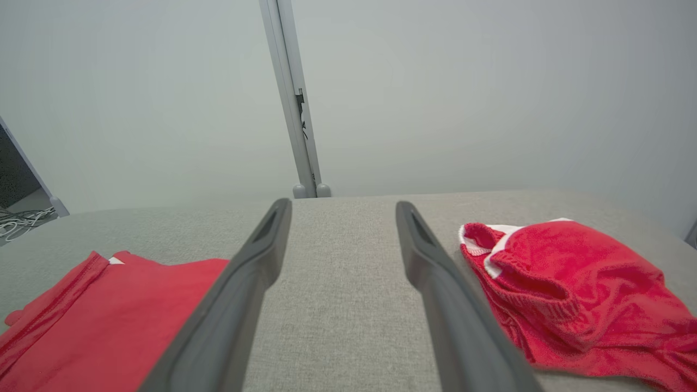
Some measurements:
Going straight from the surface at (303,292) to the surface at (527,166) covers 62.6 centimetres.
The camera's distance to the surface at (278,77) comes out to 62.6 centimetres.
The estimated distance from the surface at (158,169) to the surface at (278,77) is 50.2 centimetres.
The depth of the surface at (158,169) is 81.3 centimetres.
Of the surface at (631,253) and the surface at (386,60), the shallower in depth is the surface at (631,253).
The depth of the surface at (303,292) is 26.2 centimetres.
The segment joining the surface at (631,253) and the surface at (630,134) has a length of 54.9 centimetres.
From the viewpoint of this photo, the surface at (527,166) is 63.6 centimetres away.
